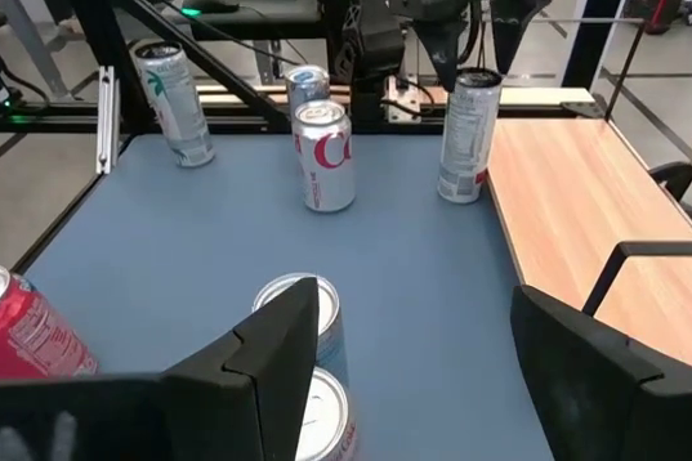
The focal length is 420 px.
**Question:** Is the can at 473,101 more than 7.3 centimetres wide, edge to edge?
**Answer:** No.

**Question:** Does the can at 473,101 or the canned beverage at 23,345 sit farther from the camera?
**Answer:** can

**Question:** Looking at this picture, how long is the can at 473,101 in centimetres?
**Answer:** 16

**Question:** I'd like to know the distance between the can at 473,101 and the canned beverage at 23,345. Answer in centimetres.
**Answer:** 44

